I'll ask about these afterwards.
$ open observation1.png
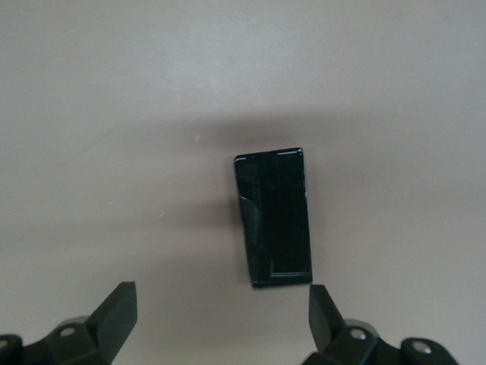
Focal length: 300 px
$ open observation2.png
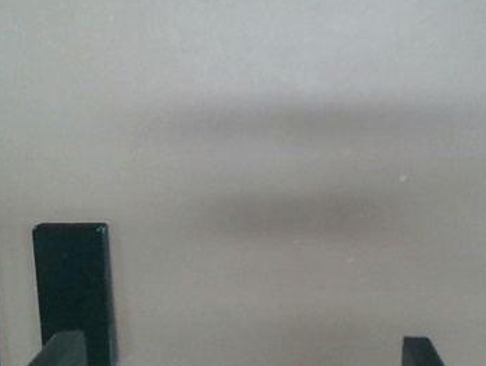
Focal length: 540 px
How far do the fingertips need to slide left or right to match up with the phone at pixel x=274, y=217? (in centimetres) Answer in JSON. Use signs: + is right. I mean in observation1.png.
{"right_cm": 4.4}
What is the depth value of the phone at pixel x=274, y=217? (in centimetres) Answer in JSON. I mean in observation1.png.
{"result_cm": 31.4}
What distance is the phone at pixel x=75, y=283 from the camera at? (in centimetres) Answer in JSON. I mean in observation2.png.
{"result_cm": 52.7}
